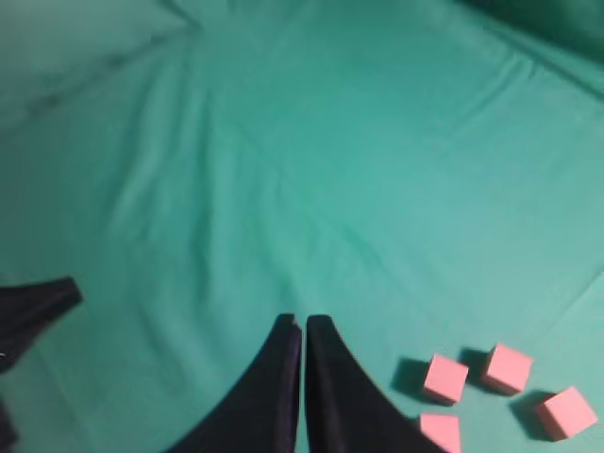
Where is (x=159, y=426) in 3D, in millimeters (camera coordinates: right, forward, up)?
(-130, 420, -195)

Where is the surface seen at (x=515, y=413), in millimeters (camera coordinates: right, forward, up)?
(184, 407, -178)

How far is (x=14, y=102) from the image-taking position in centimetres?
58.4

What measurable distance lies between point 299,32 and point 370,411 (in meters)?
0.670

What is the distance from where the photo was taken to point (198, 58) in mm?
660

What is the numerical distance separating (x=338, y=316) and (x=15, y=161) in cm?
44.4

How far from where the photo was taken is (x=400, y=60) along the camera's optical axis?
638mm

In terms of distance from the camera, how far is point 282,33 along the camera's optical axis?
26.72 inches

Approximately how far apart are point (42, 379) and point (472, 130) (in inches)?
21.28

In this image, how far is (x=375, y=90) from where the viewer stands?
61.3 centimetres

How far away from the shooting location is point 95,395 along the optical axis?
0.438 m

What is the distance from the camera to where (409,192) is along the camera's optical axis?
0.531 meters

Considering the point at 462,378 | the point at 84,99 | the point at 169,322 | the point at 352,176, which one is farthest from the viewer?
the point at 84,99

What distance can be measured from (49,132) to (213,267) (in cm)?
30.1

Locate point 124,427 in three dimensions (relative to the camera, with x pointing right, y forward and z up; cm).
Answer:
(-16.3, 42.2, -19.7)

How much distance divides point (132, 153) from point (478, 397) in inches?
18.42

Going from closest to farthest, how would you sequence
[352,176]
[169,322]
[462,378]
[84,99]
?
1. [462,378]
2. [169,322]
3. [352,176]
4. [84,99]

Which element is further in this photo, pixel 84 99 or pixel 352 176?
pixel 84 99

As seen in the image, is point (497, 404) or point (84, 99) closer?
point (497, 404)

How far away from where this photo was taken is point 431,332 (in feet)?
1.464

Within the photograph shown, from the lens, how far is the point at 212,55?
2.173ft

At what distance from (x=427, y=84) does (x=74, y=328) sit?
50.7 cm
